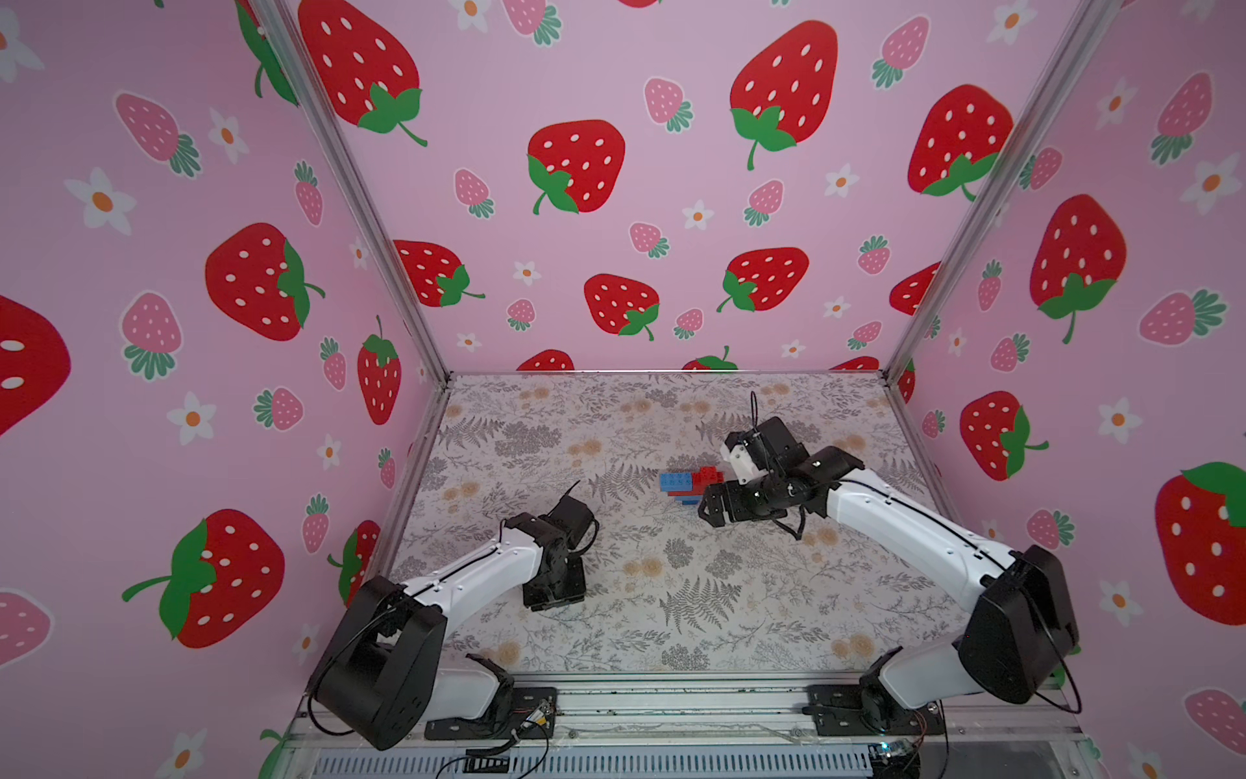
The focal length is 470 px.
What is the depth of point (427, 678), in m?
0.450
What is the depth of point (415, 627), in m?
0.429
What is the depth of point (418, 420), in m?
1.184
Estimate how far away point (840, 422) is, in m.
1.142
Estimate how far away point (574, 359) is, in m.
1.241
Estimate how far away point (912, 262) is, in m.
1.034
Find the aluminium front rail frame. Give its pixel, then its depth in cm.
(823, 725), 73.9 cm
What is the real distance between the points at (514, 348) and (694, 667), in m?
0.835
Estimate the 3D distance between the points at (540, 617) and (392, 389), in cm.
59.4
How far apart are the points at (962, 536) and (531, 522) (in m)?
0.510
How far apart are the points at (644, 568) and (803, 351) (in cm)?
70.0
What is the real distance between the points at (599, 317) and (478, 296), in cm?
28.1
